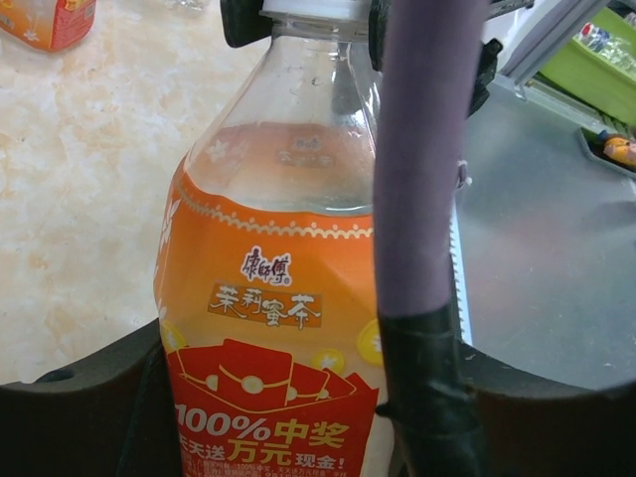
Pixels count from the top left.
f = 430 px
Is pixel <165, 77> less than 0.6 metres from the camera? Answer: Yes.
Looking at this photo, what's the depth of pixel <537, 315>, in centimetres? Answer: Roughly 47.9 centimetres.
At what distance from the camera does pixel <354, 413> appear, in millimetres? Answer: Roughly 92 millimetres.
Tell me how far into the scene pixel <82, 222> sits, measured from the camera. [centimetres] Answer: Roughly 31.4 centimetres.
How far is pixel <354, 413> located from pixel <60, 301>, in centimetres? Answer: Roughly 26.2 centimetres.
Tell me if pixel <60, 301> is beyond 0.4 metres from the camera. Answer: No.
